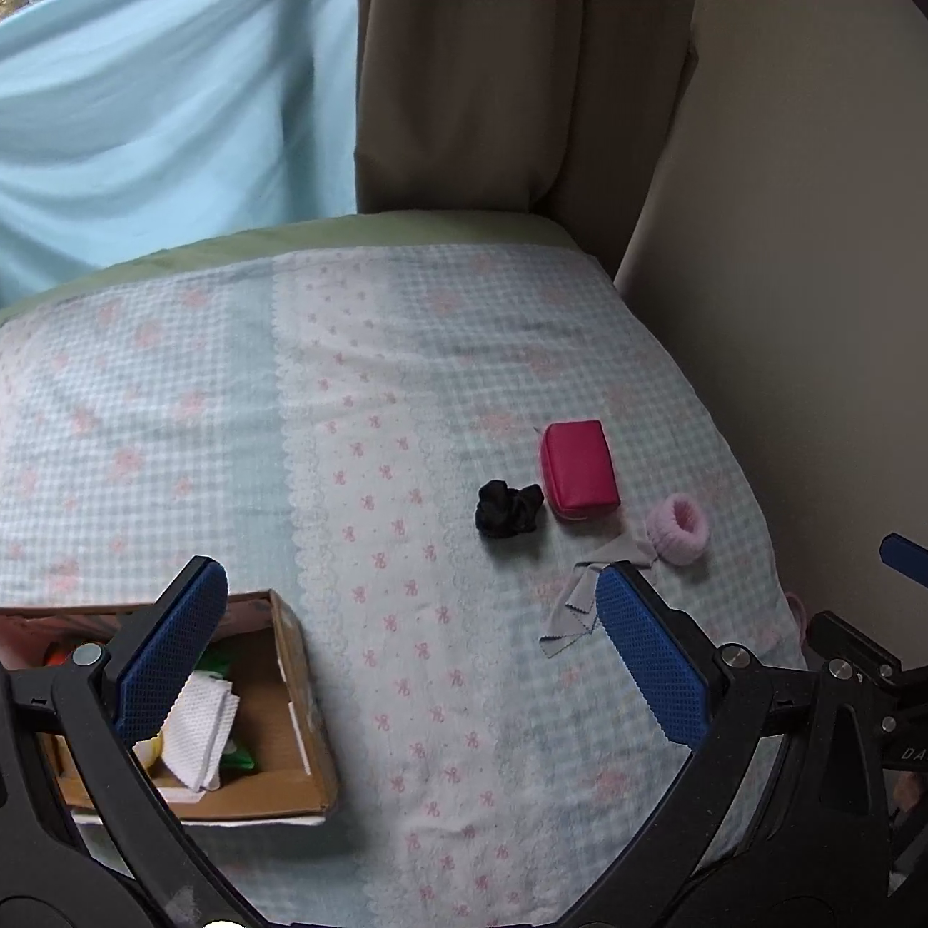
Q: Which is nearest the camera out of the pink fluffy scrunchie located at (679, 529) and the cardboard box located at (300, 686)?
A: the cardboard box
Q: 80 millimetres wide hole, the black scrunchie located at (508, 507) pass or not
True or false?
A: true
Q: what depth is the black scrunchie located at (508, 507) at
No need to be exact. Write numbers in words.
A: three hundred ninety-five millimetres
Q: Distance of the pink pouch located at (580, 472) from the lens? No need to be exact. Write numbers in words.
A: four hundred sixteen millimetres
